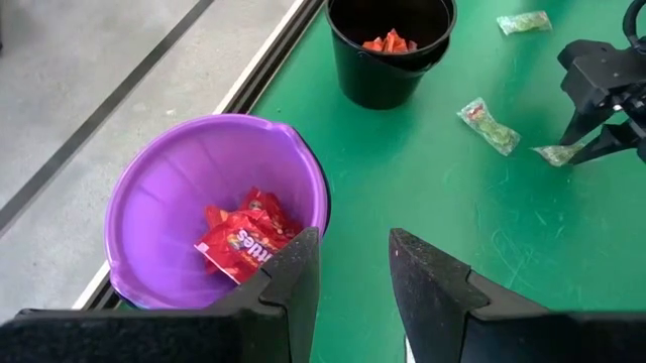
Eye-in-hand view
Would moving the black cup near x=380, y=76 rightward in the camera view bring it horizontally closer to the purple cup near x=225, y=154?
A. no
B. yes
A
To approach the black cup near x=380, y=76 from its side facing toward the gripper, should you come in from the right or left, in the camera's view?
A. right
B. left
B
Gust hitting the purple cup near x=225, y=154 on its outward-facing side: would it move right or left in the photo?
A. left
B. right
B
